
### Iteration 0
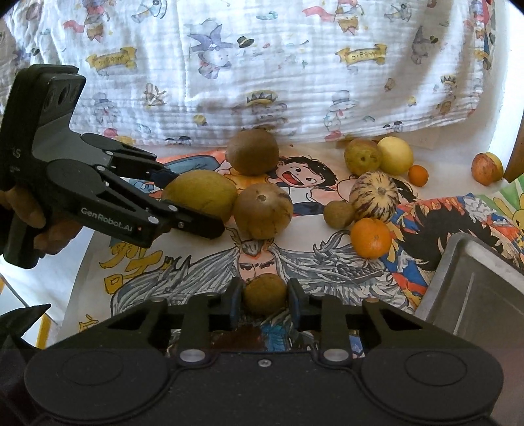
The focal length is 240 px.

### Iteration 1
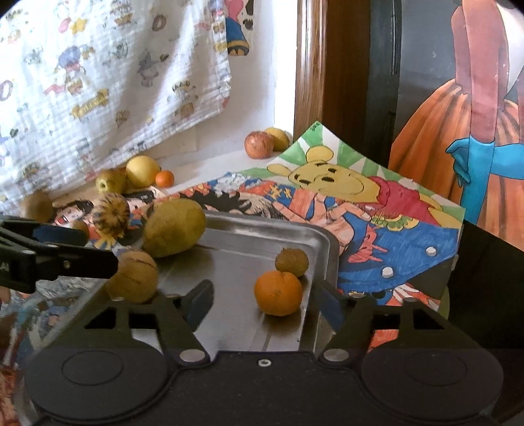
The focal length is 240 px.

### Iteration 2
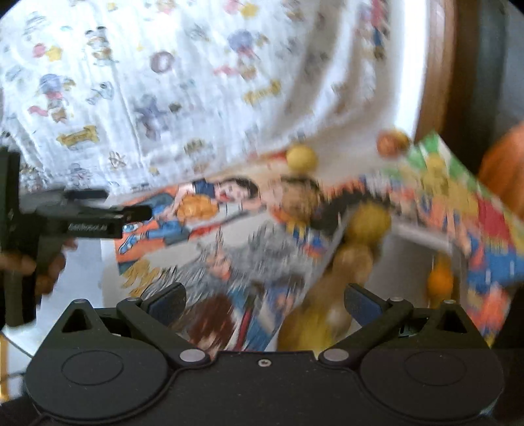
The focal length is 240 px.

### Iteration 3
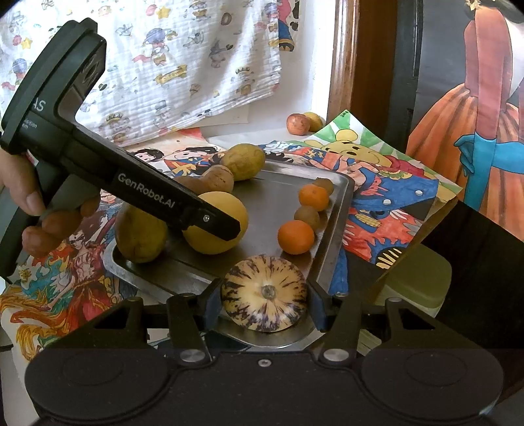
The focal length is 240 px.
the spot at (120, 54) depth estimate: 319 millimetres
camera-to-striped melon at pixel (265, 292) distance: 135 millimetres
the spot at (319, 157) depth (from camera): 429 millimetres
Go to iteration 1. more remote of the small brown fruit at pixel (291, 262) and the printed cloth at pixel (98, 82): The printed cloth
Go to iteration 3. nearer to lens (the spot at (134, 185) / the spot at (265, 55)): The spot at (134, 185)
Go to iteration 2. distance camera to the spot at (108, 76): 247 millimetres
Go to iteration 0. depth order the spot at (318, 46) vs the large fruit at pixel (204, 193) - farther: The spot at (318, 46)
